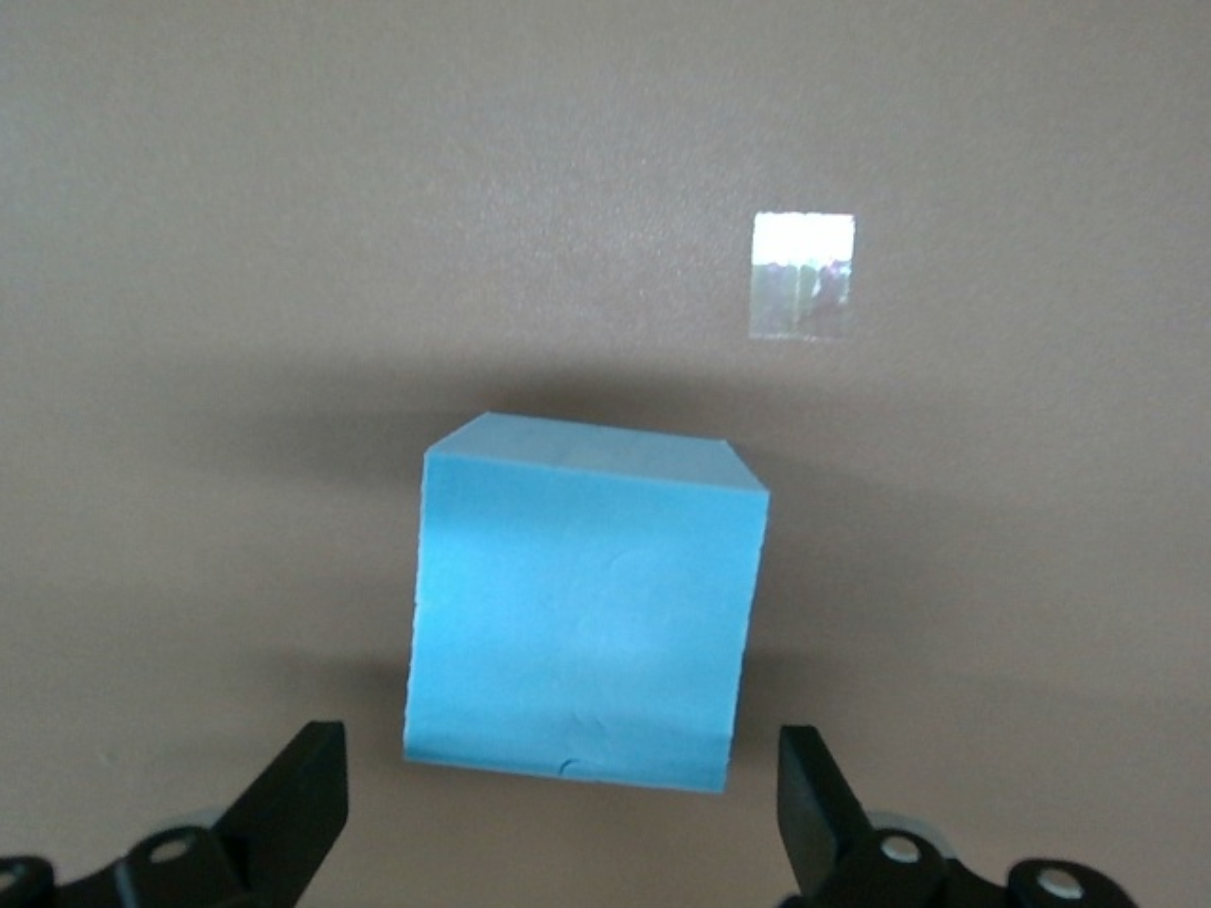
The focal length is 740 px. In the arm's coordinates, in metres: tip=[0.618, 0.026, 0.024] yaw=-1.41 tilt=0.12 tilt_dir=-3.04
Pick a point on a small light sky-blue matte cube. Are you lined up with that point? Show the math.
Small light sky-blue matte cube: at (587, 576)
Going straight down, the gripper lands at: (573, 675)
Gap right in the image ≈ 0.007 m
Gap up in the image ≈ 0.049 m
Image right, in the arm's axes = (cos(yaw), sin(yaw)) = (cos(-1.41), sin(-1.41)) = (0.160, -0.987)
Image up, in the arm's axes = (-sin(yaw), cos(yaw)) = (0.987, 0.160)
Move = gap right × image right + gap up × image up = 0.007 × (0.160, -0.987) + 0.049 × (0.987, 0.160) = (0.049, 0.001) m
New position = tip + move = (0.618, 0.026) + (0.049, 0.001) = (0.667, 0.027) m
Distance to move = √(0.049² + 0.001²) = 0.049 m
Lined up (within 0.02 m)? 0.049 ≥ 0.02, so no
